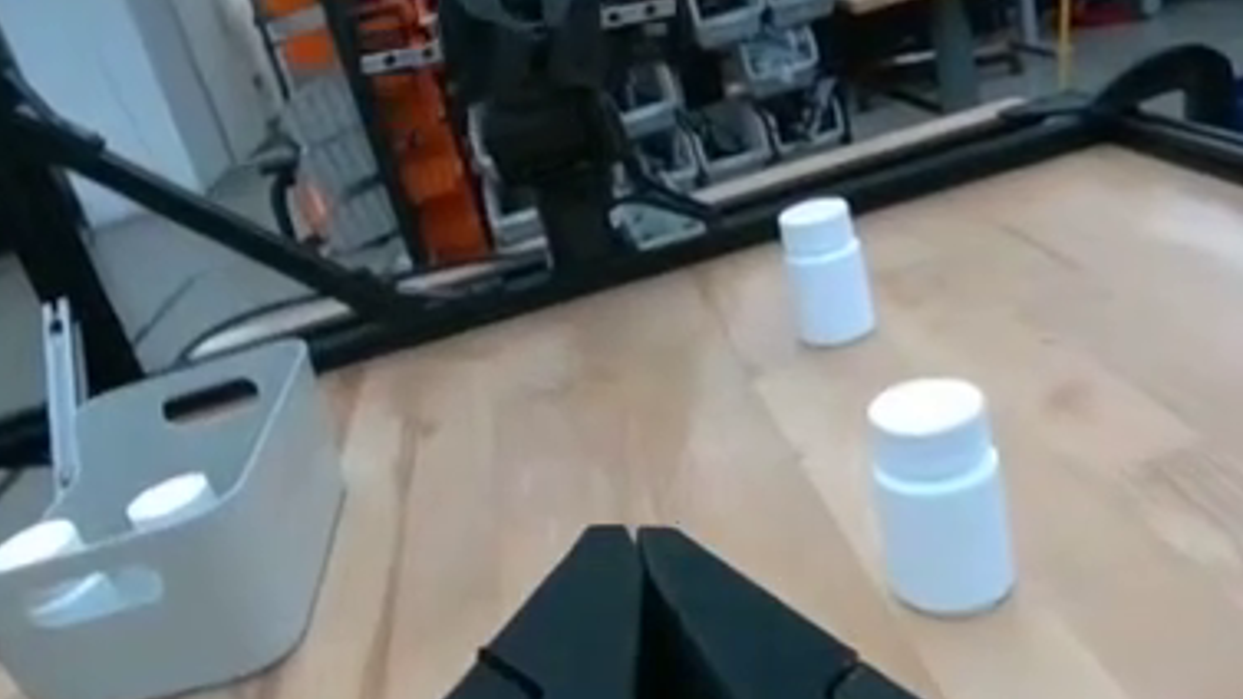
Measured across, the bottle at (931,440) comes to 3.8 cm.
